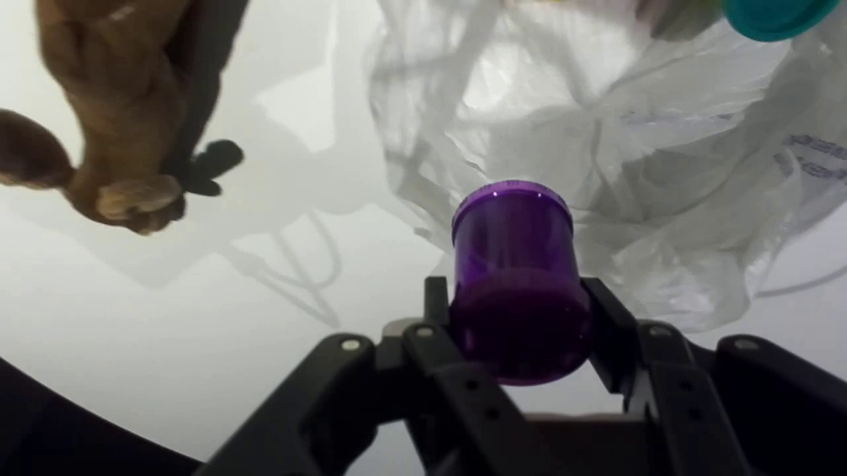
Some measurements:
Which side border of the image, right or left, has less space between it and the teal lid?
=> right
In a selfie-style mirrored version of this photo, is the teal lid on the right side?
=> no
